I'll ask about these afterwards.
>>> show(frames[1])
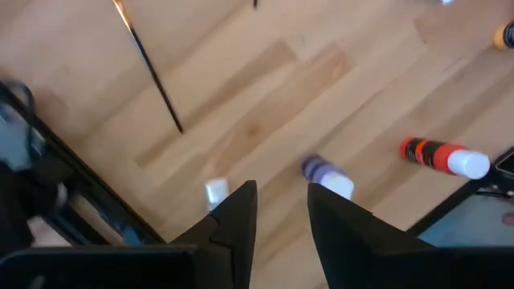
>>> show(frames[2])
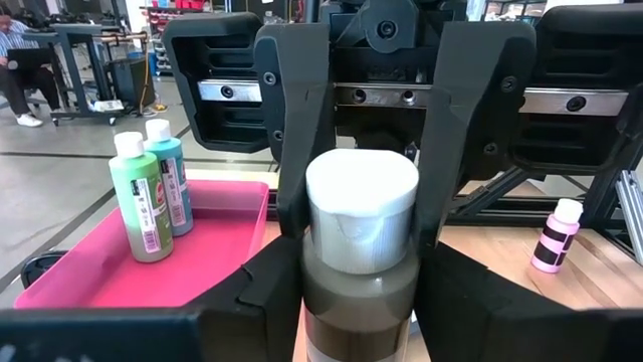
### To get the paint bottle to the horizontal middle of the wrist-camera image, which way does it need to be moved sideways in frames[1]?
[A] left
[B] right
[A] left

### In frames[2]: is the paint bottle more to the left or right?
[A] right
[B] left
[B] left

